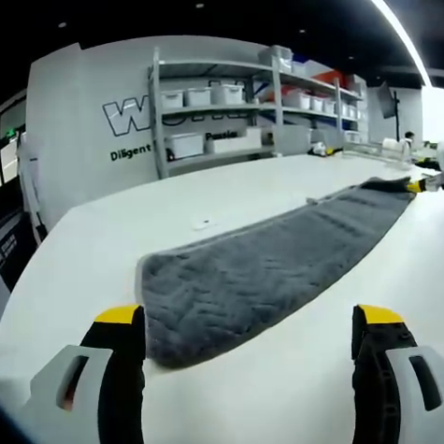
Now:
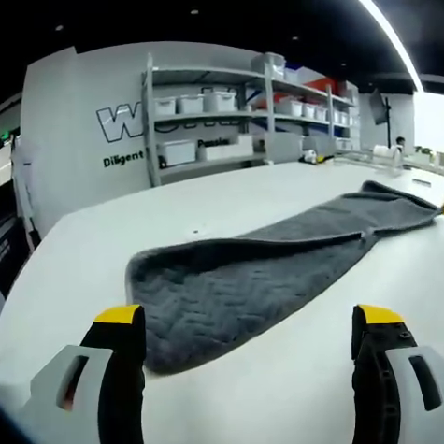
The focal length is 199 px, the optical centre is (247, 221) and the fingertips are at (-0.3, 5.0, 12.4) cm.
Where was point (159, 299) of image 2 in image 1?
[169, 288]
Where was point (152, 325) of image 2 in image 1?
[162, 316]
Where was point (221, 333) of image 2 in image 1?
[233, 324]
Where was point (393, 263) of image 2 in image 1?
[403, 254]
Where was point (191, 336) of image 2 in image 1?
[202, 328]
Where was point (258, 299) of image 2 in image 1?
[271, 289]
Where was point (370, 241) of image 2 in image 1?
[380, 232]
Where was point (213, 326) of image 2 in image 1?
[226, 317]
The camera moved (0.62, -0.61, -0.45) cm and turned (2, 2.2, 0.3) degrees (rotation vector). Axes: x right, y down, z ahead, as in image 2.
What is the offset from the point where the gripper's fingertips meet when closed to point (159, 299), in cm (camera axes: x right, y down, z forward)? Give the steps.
Match in image 1: (169, 288)
Lens distortion: too large to triangulate
Depth by eye ≈ 18.8 cm
Right of the camera ≈ -9.5 cm
Down from the camera ≈ 8.4 cm
Offset = (right, down, depth) - fingertips = (-9.5, 8.4, 18.8) - (-0.3, 5.0, 12.4) = (-9.2, 3.4, 6.4) cm
Is that point where the fingertips would close? no
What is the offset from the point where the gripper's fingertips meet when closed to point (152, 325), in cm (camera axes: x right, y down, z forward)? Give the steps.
Match in image 1: (162, 316)
Lens distortion: too large to triangulate
Depth by eye ≈ 14.6 cm
Right of the camera ≈ -8.5 cm
Down from the camera ≈ 9.3 cm
Offset = (right, down, depth) - fingertips = (-8.5, 9.3, 14.6) - (-0.3, 5.0, 12.4) = (-8.2, 4.3, 2.2) cm
Is that point where the fingertips would close? no
